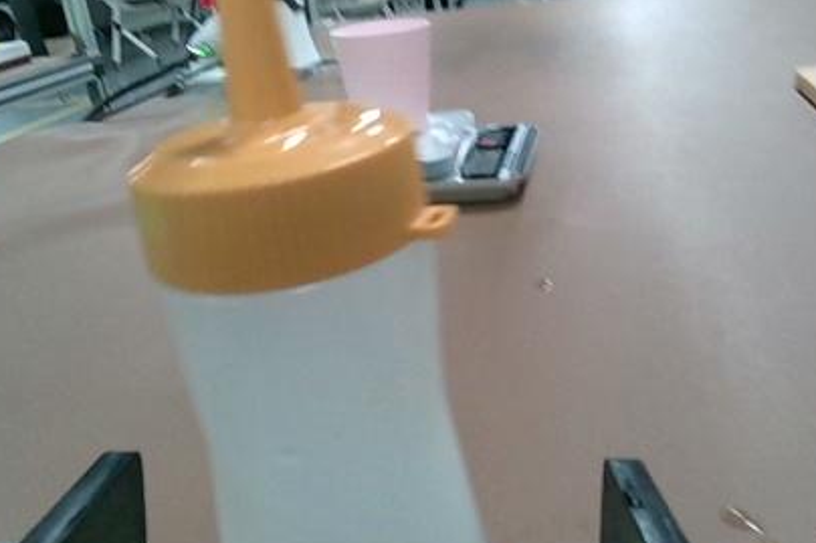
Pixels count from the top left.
For an observer way out past the orange cap at (289, 194) and the cup at (382, 55), facing the camera, which would be the foreground object, the cup at (382, 55) or the orange cap at (289, 194)?
Options: the cup | the orange cap
the cup
In pixel coordinates with the origin at the top-left and y increasing downward, which has the larger y value: the orange cap at (289, 194) or the cup at (382, 55)?
Options: the orange cap | the cup
the orange cap
Does the orange cap at (289, 194) fall short of being as far from the camera as the cup at (382, 55)?
Options: yes | no
yes
